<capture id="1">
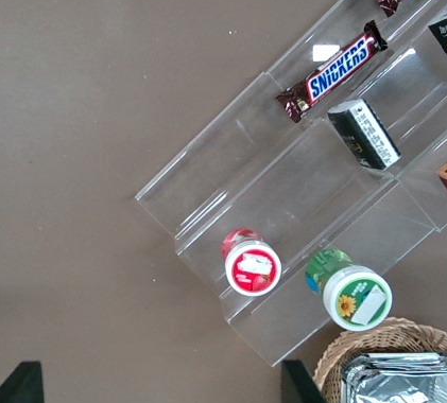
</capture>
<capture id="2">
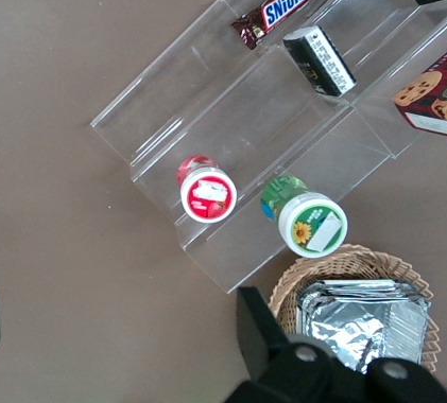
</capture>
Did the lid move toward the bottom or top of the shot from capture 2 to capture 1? bottom
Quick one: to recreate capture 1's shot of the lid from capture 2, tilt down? no
